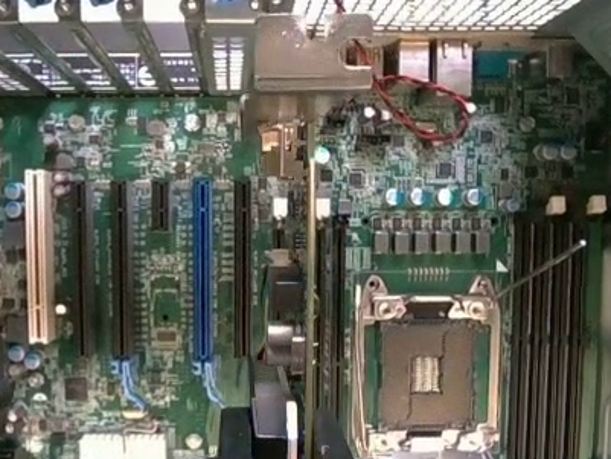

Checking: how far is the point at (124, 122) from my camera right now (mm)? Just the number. 300
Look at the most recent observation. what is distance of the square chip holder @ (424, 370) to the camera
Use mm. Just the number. 316
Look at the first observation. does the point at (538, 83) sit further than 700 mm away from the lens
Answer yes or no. no
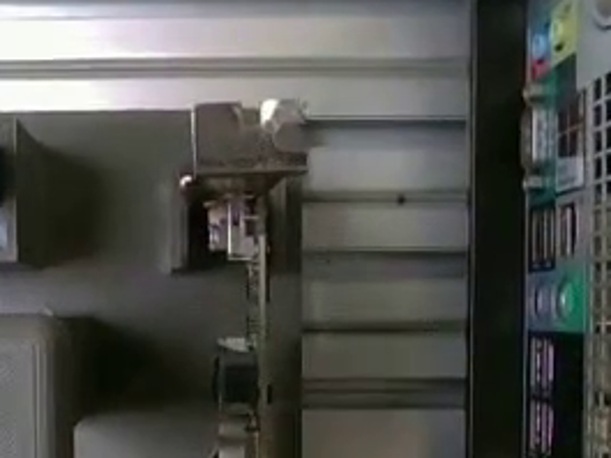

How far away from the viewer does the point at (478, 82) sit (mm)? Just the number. 277
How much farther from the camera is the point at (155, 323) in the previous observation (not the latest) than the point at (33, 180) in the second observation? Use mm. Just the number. 51
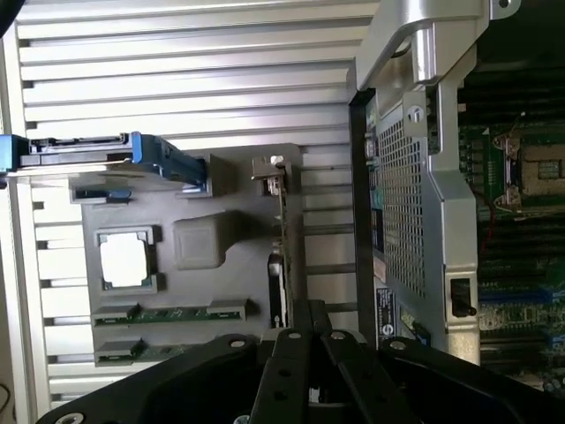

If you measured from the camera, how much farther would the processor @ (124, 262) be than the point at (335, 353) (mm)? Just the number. 232
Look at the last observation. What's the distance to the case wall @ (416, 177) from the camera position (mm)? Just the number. 208
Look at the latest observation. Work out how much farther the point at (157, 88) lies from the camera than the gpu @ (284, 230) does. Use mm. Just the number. 82
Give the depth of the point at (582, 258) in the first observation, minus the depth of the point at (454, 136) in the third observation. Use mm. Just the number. 141
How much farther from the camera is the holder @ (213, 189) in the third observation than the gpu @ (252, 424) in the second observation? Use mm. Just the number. 104
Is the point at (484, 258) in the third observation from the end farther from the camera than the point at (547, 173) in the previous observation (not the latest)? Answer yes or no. yes
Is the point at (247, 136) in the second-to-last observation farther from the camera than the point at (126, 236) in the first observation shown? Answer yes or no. no
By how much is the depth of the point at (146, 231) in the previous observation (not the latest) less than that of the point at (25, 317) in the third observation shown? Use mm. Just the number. 83
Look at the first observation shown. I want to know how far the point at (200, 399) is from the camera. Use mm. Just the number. 303
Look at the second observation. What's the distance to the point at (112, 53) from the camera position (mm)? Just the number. 285
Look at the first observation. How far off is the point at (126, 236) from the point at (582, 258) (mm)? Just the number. 233
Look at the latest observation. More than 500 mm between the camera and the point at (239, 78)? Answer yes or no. no
